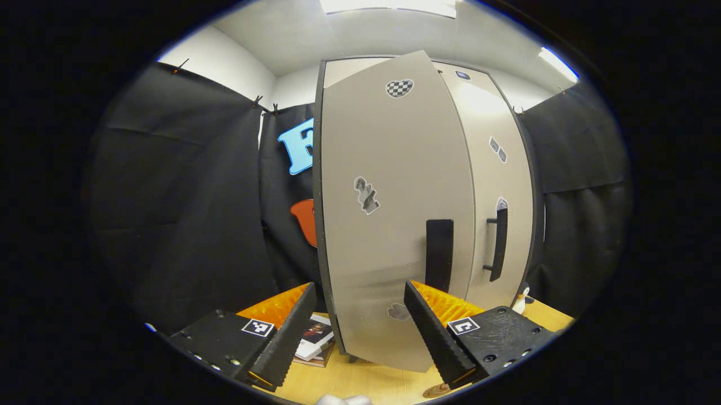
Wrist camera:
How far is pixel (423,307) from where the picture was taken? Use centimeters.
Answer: about 10.0 centimeters
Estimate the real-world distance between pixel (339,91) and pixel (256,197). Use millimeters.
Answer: about 733 millimeters
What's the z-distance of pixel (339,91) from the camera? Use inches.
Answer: about 12.1 inches
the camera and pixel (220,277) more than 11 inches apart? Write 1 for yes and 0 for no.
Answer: 1
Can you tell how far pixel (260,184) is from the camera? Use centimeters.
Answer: about 85.0 centimeters
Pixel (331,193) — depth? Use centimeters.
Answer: about 31.4 centimeters
